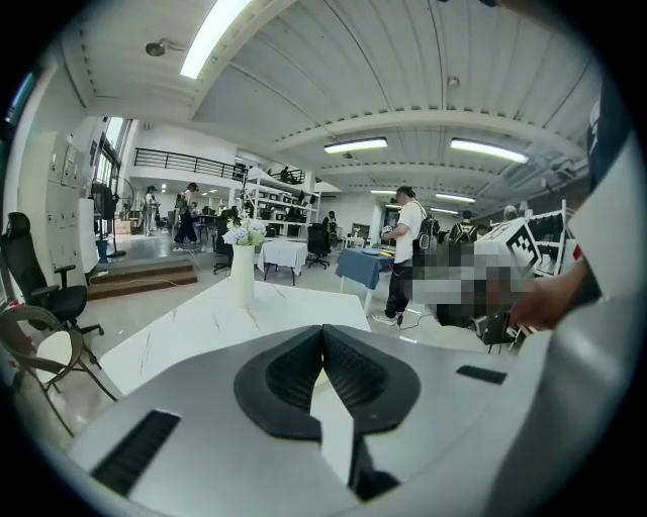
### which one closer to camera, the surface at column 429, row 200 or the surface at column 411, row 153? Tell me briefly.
Pretty sure it's the surface at column 411, row 153.

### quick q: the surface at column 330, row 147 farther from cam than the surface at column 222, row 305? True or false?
true

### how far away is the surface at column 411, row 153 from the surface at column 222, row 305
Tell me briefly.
It comes to 4.08m.

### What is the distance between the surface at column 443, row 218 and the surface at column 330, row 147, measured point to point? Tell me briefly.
About 4.61m, straight-line.

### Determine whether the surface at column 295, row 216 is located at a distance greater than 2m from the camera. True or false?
true

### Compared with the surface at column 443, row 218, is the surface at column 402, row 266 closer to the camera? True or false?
true

